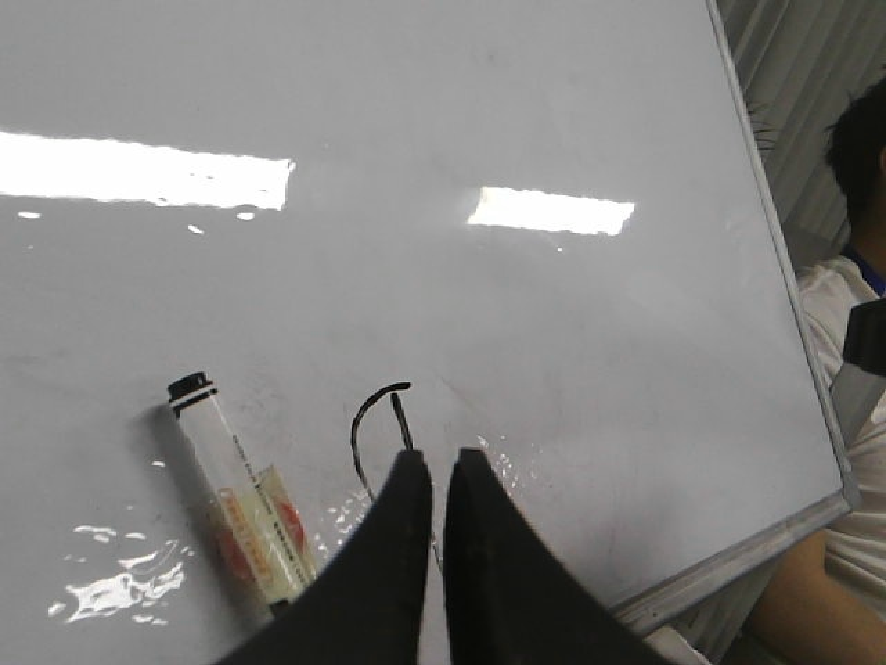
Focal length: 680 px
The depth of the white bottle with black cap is 8.9 inches.
